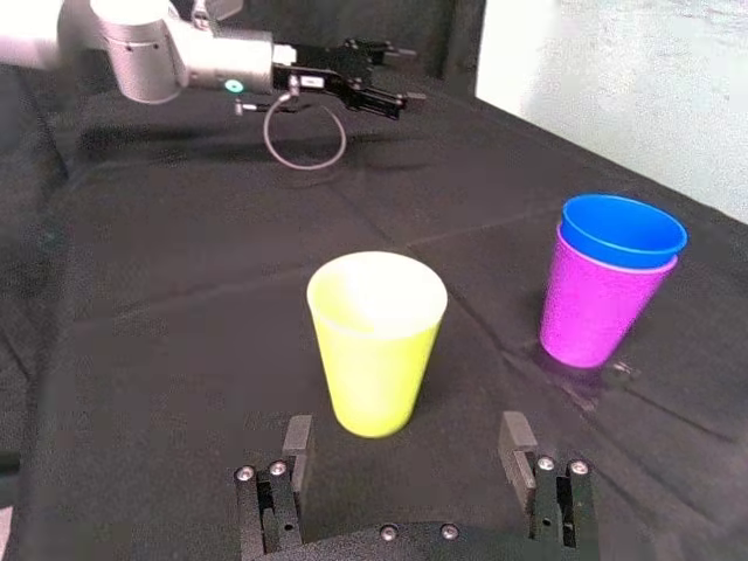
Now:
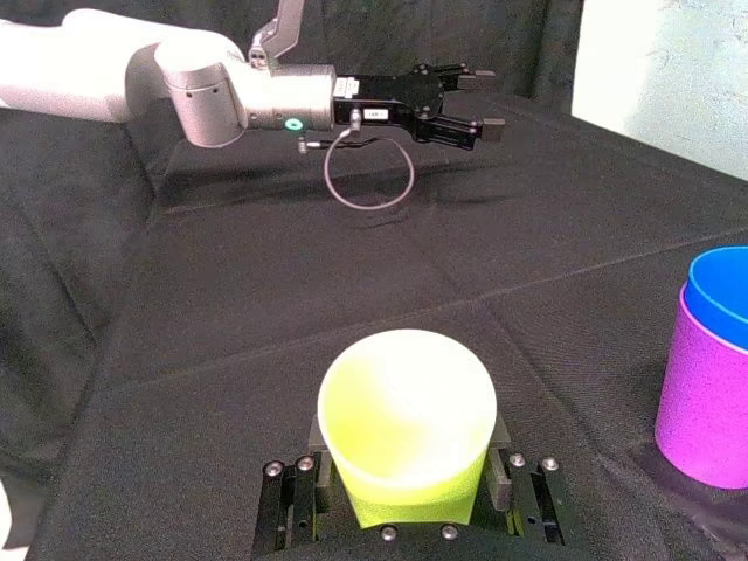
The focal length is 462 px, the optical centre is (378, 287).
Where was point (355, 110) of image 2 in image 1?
[293, 76]
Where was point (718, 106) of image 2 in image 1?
[593, 99]
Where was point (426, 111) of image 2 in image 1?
[358, 82]
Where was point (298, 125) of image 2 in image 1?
[238, 87]
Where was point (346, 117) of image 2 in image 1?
[284, 83]
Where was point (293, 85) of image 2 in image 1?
[236, 49]
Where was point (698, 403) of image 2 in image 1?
[568, 304]
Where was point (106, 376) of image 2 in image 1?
[69, 313]
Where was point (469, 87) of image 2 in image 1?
[394, 63]
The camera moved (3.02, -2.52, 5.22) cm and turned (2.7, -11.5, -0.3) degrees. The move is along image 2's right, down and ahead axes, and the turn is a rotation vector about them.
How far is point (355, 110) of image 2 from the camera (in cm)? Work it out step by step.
In image 1: (293, 76)
Lens distortion: small
Without the rotation = (293, 76) rotated by (-2.7, 11.5, 0.3) degrees = (388, 105)
Shift in x = 388 - 355 = 33 px
Pixels from centre = 388 - 378 = 10 px
Depth = (focal length × move right - pixels from centre × move ahead) / shift = (462 × 3.02 - 10 × 5.22) / 33 = (1395.24 - 52.2) / 33 = 1343.04 / 33 = 40.7 cm
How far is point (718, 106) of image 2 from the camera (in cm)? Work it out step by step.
In image 1: (593, 99)
Lens distortion: small
Without the rotation = (593, 99) rotated by (-2.7, 11.5, 0.3) degrees = (715, 104)
Shift in x = 715 - 718 = -3 px, too small to triangulate
Estimated depth ≈ 75.2 cm
